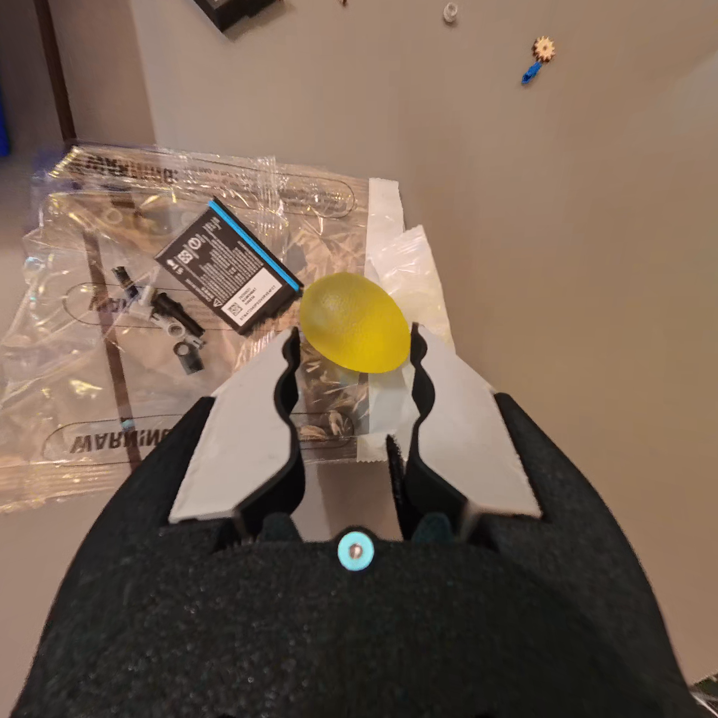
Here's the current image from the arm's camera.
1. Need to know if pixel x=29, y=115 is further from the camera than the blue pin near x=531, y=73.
no
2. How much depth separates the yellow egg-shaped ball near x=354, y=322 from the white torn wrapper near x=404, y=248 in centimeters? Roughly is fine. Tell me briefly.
By about 3cm.
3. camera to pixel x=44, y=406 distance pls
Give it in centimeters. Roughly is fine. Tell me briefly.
Roughly 14cm from the viewpoint.
